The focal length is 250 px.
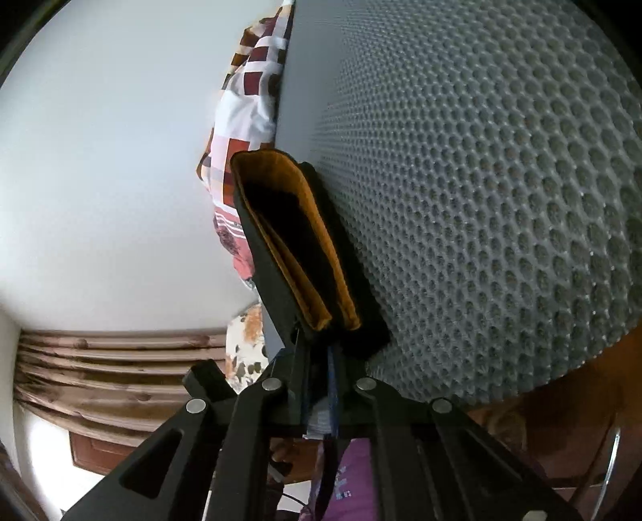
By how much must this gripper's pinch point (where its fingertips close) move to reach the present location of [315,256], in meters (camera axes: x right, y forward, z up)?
(-0.004, 0.023, 0.045)

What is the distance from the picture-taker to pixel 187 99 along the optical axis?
0.45m

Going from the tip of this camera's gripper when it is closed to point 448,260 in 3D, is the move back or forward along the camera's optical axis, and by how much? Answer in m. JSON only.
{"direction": "back", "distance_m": 0.048}

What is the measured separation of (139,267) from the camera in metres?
0.81

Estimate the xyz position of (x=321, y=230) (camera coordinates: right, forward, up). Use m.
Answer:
(0.000, 0.151, 0.025)

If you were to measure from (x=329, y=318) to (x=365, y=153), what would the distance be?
0.09 metres

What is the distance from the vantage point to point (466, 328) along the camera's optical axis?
2.92 inches

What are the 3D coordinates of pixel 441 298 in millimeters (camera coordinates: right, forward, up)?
(46, 86, -11)

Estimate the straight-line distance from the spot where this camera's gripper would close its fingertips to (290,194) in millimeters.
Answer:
109

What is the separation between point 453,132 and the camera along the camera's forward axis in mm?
68

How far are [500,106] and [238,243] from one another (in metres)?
0.64

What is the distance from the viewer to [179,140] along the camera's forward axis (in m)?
0.53

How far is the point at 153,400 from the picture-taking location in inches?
37.75

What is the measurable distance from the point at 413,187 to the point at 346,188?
0.221ft

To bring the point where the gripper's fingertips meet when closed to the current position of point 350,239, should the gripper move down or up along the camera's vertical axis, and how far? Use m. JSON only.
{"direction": "up", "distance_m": 0.057}

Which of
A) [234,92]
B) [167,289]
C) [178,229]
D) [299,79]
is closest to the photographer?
[299,79]

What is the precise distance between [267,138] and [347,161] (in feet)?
1.18

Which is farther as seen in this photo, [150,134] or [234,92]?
[150,134]

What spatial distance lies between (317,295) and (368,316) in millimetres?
30

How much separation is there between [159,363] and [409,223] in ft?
4.79

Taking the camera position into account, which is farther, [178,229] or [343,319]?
[178,229]

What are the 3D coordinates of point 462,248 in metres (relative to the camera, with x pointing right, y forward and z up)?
(0.048, 0.075, 0.008)

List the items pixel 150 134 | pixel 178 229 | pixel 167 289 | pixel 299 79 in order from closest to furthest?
pixel 299 79, pixel 150 134, pixel 178 229, pixel 167 289

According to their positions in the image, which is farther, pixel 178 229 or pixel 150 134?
pixel 178 229

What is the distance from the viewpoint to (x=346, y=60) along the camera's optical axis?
0.13 m

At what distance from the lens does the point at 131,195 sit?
59.4 centimetres

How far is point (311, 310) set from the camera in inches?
4.67
